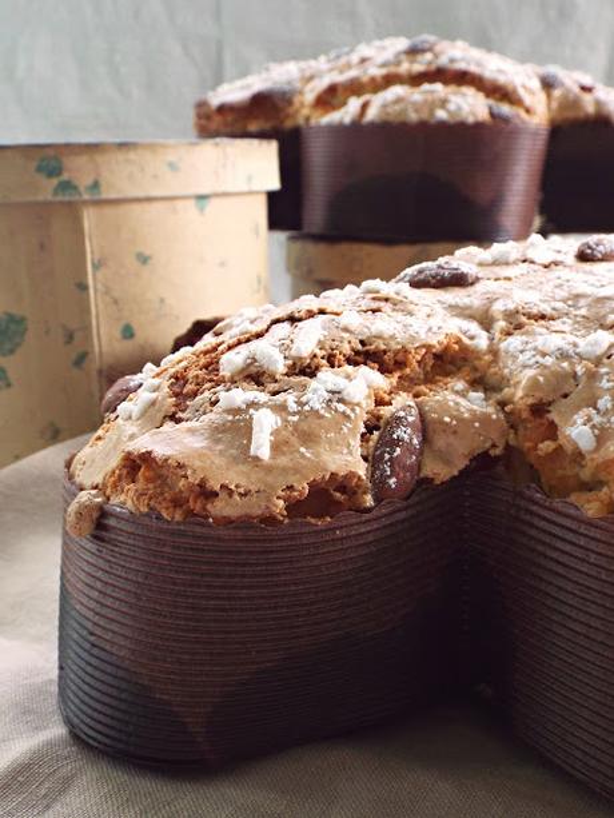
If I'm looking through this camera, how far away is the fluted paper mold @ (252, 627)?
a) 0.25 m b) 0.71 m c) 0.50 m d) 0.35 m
d
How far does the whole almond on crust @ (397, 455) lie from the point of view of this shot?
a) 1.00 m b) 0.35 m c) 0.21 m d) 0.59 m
b
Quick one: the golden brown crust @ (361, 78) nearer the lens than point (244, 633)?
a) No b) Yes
a
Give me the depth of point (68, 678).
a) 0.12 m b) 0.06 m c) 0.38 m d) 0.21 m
c
